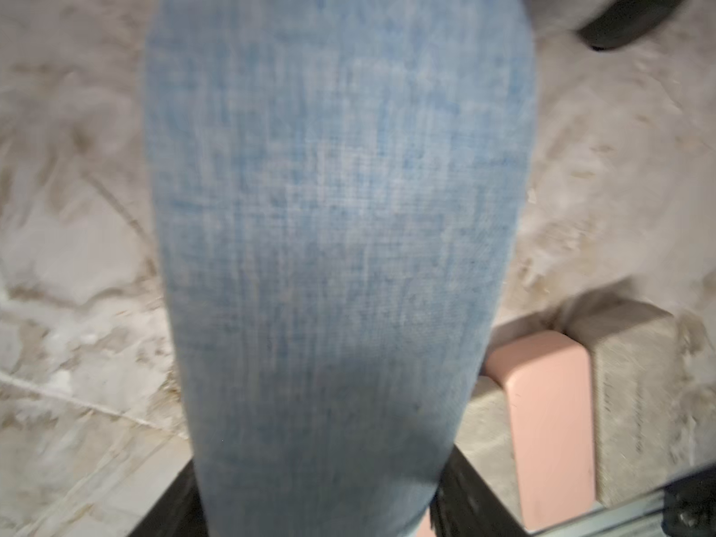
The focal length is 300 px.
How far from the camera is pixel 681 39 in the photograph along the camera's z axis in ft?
0.760

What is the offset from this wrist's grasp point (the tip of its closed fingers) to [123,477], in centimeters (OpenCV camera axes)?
(-17.2, 9.9, 11.7)

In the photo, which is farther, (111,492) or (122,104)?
(111,492)

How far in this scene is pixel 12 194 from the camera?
0.158 meters

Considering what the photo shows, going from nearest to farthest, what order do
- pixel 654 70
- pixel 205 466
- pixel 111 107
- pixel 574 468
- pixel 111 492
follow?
1. pixel 205 466
2. pixel 111 107
3. pixel 111 492
4. pixel 654 70
5. pixel 574 468

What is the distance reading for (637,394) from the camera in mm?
255

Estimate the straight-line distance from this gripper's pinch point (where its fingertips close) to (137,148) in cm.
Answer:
18.7

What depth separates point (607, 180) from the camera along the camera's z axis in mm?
244

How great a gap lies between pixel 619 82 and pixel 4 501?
1.727ft

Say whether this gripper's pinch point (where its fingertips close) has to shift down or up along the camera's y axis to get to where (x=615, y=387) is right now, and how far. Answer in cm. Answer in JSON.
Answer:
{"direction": "down", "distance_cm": 3.2}

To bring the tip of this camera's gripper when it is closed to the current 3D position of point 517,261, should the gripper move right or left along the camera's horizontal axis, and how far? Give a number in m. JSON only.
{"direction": "right", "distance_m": 0.129}

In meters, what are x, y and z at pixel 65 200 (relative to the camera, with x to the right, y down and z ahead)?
(-0.178, -0.039, 0.165)

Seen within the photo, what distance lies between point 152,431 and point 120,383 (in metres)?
0.043

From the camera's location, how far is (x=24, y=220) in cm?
16.2

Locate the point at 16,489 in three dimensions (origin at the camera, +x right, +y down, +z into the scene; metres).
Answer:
(-0.257, 0.155, 0.194)

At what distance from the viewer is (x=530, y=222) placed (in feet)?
0.781

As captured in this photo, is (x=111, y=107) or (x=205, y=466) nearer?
(x=205, y=466)

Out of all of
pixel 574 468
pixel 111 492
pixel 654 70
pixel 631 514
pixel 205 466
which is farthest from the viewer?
pixel 631 514

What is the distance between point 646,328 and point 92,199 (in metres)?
0.387

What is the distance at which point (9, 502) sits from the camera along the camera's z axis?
0.195 metres

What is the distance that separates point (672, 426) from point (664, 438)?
0.43 inches

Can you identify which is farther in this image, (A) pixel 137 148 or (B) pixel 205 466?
(A) pixel 137 148

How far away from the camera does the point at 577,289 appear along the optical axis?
26.1cm

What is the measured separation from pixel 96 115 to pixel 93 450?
0.220m

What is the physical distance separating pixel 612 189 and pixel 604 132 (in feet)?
0.130

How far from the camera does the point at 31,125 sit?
15.4 centimetres

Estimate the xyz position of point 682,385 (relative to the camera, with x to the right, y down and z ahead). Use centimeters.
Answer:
(25.1, 8.5, 26.2)
